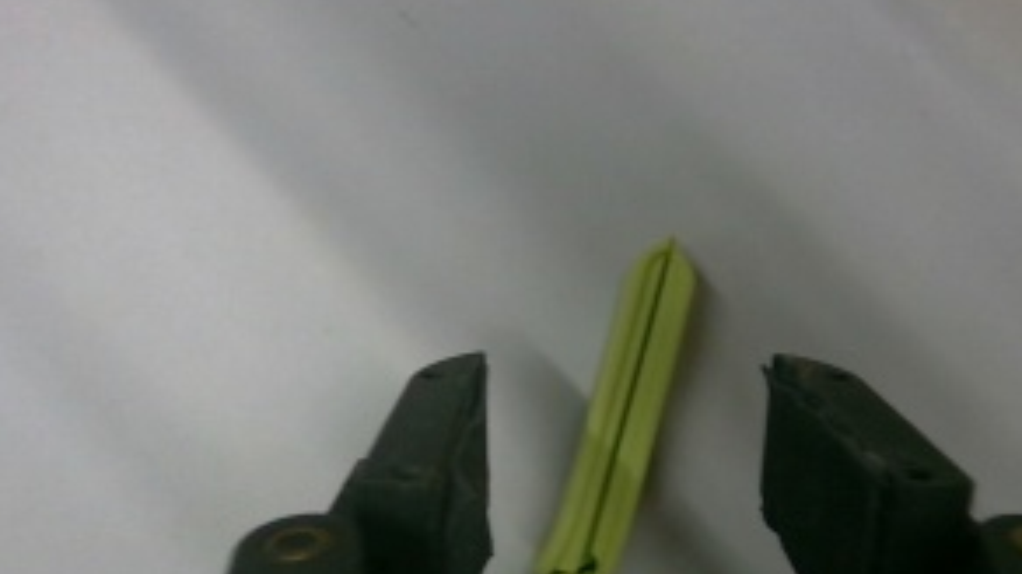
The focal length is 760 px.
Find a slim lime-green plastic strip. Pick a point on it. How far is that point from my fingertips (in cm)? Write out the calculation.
Where the fingertips would meet: at (626, 414), depth ≈ 11.2 cm
Slim lime-green plastic strip: at (628, 421), depth ≈ 11.5 cm
Forward = object depth − fingertip depth = 11.5 − 11.2 = 0.3 cm
Right of the fingertips ≈ 0.1 cm
Down from the fingertips ≈ 0.1 cm
Distance = √(forward² + right² + down²) = √(0.3² + 0.1² + 0.1²) = 0.3 cm
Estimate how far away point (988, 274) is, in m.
0.13
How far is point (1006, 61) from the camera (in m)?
0.14
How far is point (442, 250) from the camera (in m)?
0.13
